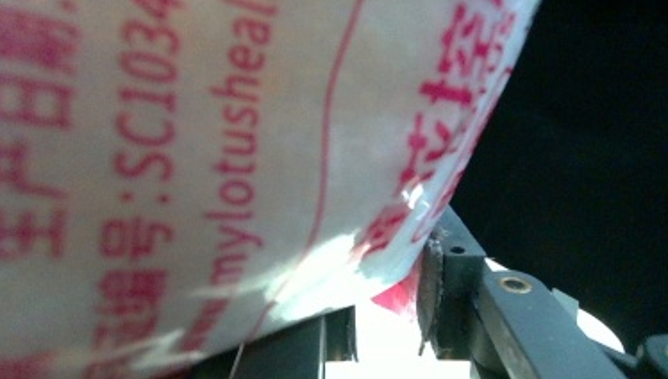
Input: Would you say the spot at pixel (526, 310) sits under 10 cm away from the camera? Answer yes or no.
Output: yes
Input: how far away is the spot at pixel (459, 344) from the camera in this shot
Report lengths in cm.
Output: 8.0 cm, roughly.
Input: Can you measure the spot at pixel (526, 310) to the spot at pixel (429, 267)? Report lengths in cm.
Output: About 2.0 cm.
